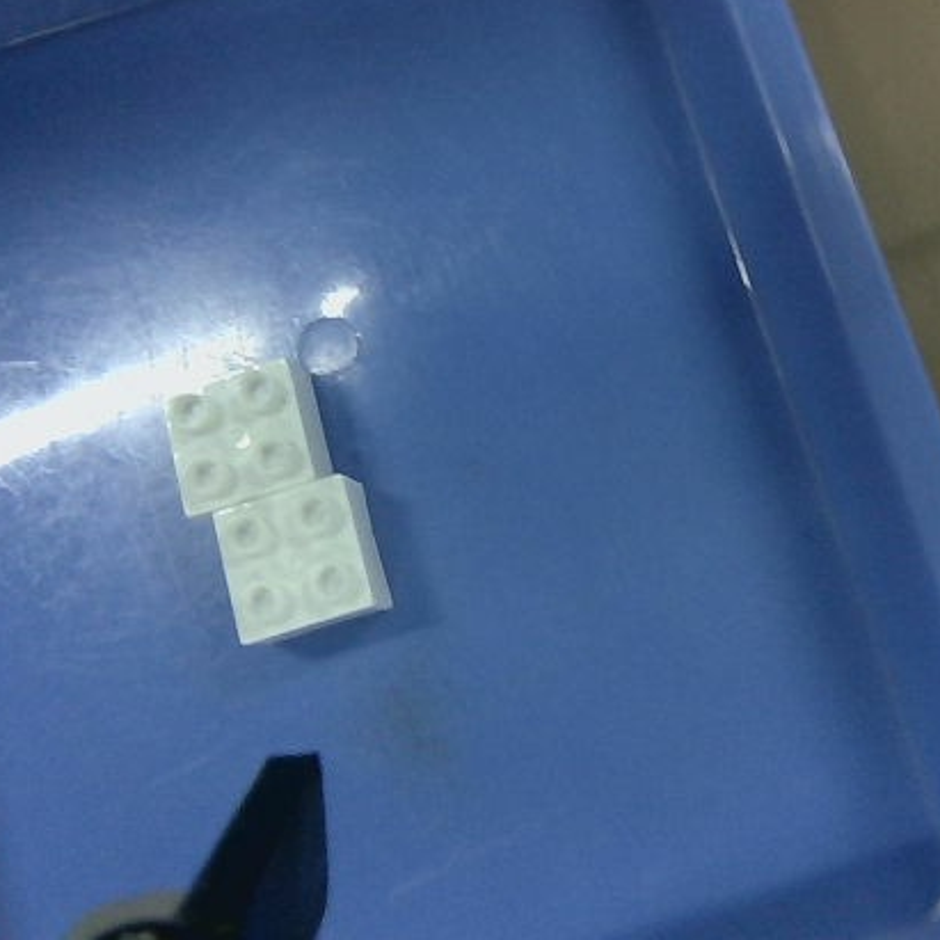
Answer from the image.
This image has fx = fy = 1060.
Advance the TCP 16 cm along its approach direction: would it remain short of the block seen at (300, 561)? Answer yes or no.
no
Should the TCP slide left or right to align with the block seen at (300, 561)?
The answer is left.
